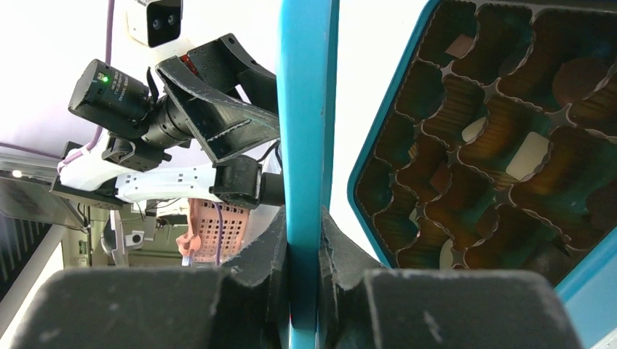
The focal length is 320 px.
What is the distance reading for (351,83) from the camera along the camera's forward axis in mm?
459

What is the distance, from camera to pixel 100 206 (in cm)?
56.5

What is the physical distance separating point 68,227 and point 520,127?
3.626 ft

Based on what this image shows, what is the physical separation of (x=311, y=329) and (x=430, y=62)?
8.21 inches

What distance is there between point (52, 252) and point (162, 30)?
5.12 metres

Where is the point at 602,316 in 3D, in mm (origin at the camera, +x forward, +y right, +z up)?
(121, 114, -55)

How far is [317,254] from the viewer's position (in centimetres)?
9.1

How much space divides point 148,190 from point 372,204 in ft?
1.45

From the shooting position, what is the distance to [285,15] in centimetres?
6.4

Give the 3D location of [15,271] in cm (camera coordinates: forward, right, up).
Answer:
(364.5, -339.8, -111.9)

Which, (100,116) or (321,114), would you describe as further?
(100,116)

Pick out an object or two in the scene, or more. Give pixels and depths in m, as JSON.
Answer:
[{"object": "teal lid", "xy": [305, 109], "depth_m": 0.074}]

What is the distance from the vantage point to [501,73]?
200 millimetres

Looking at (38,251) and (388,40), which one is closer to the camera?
(388,40)

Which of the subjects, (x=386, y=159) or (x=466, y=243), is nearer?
(x=466, y=243)

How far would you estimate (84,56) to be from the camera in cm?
68.8

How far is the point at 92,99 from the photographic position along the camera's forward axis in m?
0.30

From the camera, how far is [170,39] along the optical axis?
0.29 m
